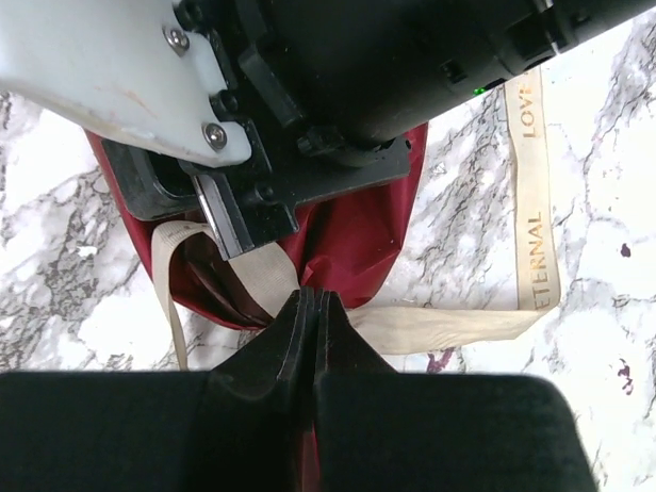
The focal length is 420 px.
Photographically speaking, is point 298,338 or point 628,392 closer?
point 298,338

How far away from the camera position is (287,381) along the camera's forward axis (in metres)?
0.07

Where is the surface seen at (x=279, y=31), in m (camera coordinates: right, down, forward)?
(-0.010, -0.044, 0.086)

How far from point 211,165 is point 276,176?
0.58 inches

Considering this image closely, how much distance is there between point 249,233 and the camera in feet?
0.29

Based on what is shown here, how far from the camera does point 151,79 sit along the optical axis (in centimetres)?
7.1

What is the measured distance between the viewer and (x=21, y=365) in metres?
0.20

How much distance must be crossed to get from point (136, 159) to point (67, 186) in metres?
0.15

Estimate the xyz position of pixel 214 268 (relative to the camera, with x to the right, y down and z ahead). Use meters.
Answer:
(-0.054, 0.011, 0.200)

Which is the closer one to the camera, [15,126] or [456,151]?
[15,126]

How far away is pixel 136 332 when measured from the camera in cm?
21.4

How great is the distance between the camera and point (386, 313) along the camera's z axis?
0.21m

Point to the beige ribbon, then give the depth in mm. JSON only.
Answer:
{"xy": [535, 200], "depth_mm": 257}

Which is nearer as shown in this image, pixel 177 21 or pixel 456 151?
pixel 177 21

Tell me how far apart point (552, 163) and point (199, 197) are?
24.4 centimetres

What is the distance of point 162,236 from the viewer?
16.6 cm

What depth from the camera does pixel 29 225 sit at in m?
0.20

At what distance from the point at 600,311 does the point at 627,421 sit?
77 millimetres
